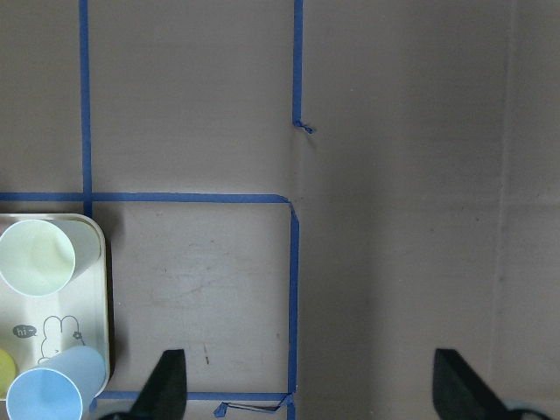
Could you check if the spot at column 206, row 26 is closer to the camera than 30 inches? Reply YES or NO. YES
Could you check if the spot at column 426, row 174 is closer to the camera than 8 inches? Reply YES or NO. NO
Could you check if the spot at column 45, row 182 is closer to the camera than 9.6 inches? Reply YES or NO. NO
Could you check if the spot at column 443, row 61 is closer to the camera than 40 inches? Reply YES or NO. YES
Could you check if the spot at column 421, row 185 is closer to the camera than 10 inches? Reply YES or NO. NO
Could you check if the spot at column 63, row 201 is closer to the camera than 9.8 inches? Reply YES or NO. NO
